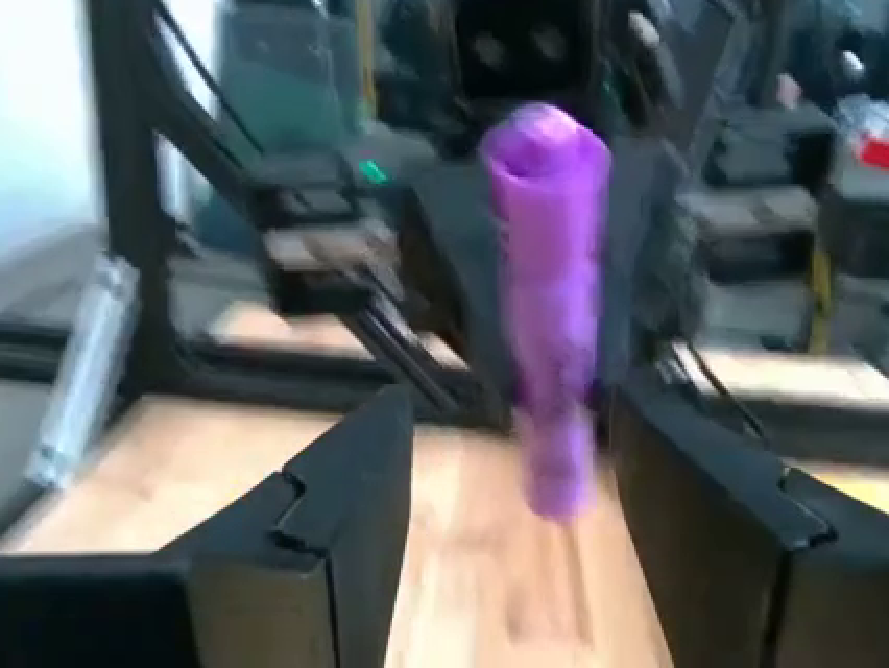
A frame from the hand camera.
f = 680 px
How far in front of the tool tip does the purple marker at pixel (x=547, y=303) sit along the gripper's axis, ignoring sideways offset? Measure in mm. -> 24 mm forward.
